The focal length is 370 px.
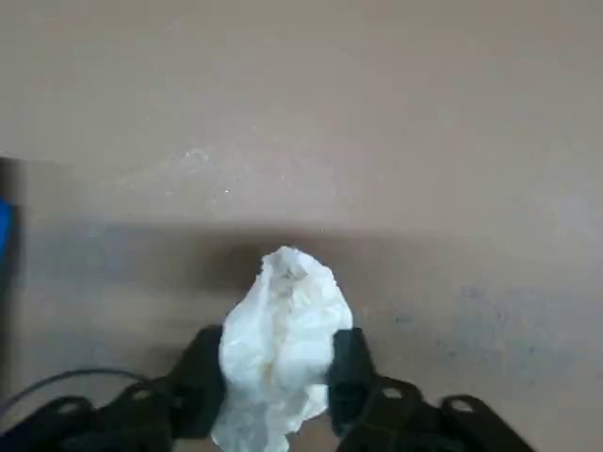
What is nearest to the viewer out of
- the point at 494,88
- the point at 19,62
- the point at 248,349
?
the point at 248,349

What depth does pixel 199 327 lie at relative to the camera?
0.17m

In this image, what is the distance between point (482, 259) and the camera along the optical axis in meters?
0.19

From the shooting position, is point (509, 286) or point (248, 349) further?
point (509, 286)

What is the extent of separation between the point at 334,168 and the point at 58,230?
0.13 metres

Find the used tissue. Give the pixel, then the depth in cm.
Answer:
(284,349), 12.3 cm

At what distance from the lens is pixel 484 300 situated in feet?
0.62

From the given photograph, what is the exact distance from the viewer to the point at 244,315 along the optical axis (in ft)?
0.42

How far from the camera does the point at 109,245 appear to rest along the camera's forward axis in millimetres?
169

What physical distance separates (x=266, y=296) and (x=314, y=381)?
1.32 inches

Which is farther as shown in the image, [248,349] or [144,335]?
[144,335]

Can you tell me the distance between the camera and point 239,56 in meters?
0.17

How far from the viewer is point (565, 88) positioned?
0.19 m

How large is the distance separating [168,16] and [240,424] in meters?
0.18

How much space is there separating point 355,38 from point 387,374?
0.552ft

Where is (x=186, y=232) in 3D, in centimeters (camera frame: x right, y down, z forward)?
(-5.6, 0.1, 17.2)

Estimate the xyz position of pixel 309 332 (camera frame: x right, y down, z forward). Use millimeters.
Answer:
(2, 36, 127)

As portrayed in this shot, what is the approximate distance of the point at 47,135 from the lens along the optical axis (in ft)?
0.54
